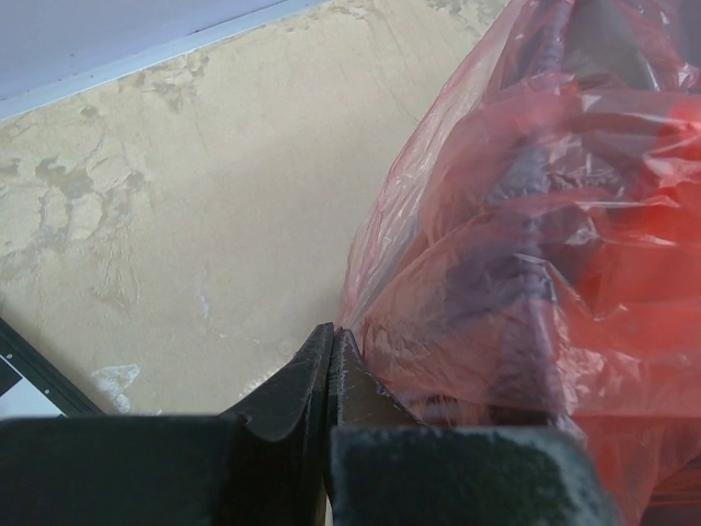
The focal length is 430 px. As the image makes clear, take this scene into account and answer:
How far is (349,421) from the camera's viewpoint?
0.07 meters

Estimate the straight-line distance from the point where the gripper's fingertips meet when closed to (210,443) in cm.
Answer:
11.3

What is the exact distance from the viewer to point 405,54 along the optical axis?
1.605 feet

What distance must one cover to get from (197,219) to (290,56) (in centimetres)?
21.3

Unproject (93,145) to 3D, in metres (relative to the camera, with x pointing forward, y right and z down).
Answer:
(0.372, -0.232, -0.107)

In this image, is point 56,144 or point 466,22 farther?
point 466,22

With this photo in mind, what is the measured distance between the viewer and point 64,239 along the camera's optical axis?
0.34 metres

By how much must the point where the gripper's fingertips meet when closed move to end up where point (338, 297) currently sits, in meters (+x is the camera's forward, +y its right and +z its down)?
(0.224, -0.008, 0.002)

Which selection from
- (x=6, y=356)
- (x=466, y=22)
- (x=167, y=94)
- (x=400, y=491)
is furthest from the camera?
(x=466, y=22)

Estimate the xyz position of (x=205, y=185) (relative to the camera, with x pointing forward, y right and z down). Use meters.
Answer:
(0.380, -0.136, -0.072)

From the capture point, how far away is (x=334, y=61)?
463 mm

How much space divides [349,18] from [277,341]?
0.38 metres

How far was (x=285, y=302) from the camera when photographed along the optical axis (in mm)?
360

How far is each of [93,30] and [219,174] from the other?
0.18 metres

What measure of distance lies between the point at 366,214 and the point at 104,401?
261 millimetres

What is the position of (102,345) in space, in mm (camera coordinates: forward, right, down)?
(319, -192, 60)

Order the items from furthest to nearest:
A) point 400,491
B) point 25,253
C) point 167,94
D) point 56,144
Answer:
point 167,94 > point 56,144 > point 25,253 > point 400,491

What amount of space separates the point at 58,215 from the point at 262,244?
0.17 metres

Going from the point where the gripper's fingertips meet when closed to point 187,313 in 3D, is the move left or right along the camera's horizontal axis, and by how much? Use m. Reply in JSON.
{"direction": "left", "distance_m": 0.127}

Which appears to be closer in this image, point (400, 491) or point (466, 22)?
point (400, 491)

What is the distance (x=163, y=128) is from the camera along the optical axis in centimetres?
39.1

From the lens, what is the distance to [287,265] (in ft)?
1.22

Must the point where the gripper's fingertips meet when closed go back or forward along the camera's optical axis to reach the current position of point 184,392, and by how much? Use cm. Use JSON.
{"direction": "forward", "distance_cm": 17.1}

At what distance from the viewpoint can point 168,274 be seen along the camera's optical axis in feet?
1.14

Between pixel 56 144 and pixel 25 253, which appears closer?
pixel 25 253

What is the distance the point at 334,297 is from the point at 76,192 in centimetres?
23.4

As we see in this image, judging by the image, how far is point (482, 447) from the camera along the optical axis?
0.03 meters
